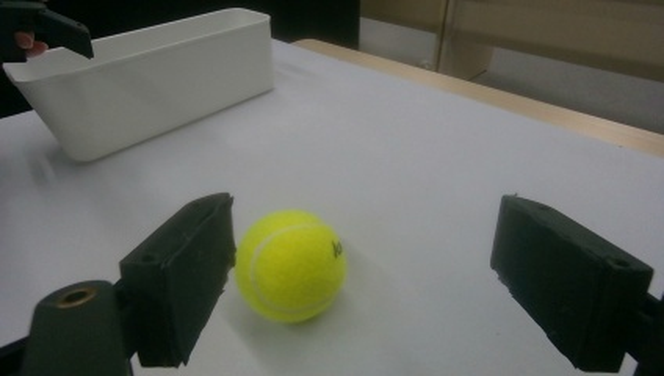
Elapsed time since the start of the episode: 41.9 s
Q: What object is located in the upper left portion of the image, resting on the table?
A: It is a long white container with an open top.
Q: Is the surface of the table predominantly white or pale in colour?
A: Yes, it is.
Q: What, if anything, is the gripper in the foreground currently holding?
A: The gripper is not holding anything, as its jaws are open.
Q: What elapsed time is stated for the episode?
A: 41.9 s
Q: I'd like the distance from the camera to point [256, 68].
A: Roughly 446 mm from the viewpoint.
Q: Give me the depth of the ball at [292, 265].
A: Close to 180 mm.
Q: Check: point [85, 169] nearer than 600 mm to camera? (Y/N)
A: Y
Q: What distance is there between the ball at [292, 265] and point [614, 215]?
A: My estimate is 273 mm.
